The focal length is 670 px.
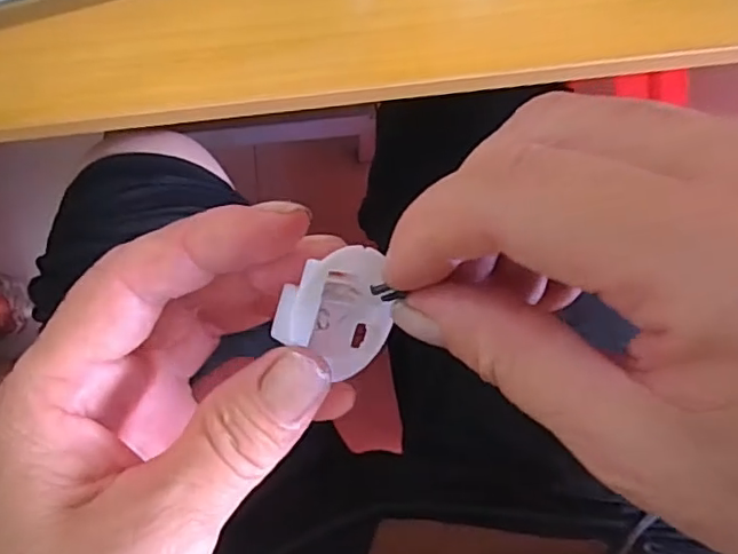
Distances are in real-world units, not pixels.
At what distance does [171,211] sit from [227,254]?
0.227 meters

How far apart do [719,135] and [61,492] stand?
0.141m

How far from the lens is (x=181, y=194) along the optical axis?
35.7cm

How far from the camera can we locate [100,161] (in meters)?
0.353

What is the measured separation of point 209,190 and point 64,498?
10.05 inches

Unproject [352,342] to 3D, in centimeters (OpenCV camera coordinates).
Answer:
(-0.5, 1.6, 16.6)

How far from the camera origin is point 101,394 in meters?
0.149

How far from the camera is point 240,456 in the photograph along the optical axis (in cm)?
14.2

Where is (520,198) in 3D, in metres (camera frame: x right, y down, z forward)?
(0.025, -0.013, 0.117)

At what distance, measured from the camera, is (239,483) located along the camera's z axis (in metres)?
0.142

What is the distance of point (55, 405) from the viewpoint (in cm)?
14.0

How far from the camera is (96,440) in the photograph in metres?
0.143

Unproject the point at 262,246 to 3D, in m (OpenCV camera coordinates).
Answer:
(-0.024, -0.007, 0.144)

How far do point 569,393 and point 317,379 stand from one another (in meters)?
0.050

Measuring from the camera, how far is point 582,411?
135 mm

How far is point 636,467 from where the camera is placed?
130 millimetres

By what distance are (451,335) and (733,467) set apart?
55 mm
